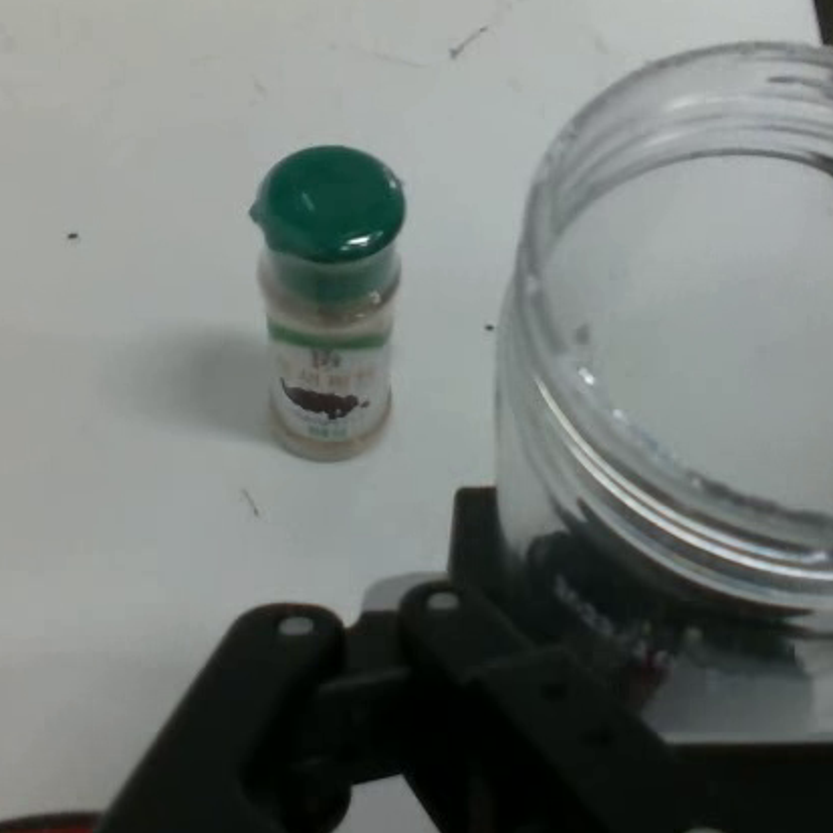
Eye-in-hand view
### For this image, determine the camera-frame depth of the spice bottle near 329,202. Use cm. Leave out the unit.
30.1

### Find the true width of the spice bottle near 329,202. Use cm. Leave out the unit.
3.3

